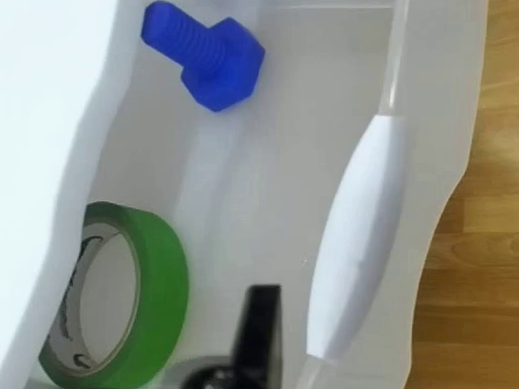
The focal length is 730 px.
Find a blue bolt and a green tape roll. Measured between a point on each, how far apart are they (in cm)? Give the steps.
Blue bolt: at (220, 66), depth: about 39.0 cm
Green tape roll: at (159, 299), depth: about 38.1 cm
Gap in the image plane: about 12.7 cm
Depth gap = 39.0 - 38.1 = 0.9 cm
Straight-line distance = sqrt(gap in the image plane^2 + depth gap^2) = sqrt(12.7^2 + 0.9^2) = 12.7 cm
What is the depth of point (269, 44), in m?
0.400
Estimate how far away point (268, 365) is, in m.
0.128
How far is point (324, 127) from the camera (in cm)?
36.7
